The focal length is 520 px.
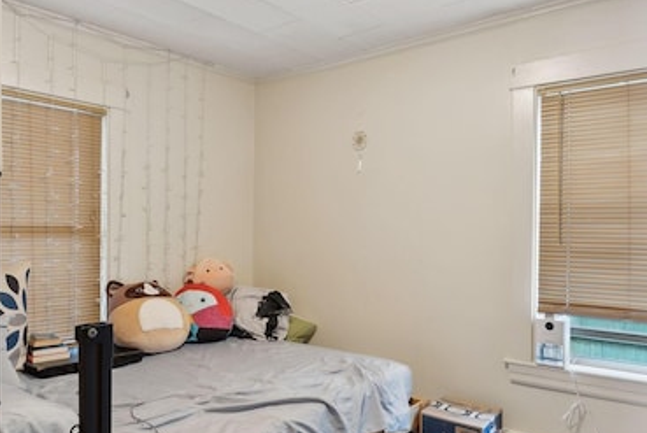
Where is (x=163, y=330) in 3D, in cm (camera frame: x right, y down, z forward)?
(-85, 61, 279)

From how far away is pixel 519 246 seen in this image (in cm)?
262

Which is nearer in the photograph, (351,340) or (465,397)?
(465,397)

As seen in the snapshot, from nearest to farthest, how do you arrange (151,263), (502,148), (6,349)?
(6,349), (502,148), (151,263)

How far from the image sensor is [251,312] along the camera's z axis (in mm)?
3281

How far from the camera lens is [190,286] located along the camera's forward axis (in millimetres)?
3211

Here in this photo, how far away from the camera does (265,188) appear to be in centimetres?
385

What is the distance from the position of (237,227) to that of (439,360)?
1716mm

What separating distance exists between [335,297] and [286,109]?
4.47 feet

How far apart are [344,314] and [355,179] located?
867 millimetres

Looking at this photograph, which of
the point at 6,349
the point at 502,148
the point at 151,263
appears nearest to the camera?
the point at 6,349

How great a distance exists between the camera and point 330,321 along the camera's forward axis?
135 inches

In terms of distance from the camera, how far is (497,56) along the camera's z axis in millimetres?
2760

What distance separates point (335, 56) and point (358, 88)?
9.7 inches

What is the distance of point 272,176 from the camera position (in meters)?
3.80

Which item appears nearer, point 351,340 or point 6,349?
point 6,349

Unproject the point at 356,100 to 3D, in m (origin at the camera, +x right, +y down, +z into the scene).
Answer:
(0.21, -0.72, 3.33)

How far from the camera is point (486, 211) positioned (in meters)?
2.75

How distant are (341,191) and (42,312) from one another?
6.00 ft

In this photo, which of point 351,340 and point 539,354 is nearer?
point 539,354

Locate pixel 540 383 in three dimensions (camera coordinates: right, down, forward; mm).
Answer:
(1077, 827, 2523)

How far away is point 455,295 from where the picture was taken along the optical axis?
9.37 feet

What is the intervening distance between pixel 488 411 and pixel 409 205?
1.20 meters
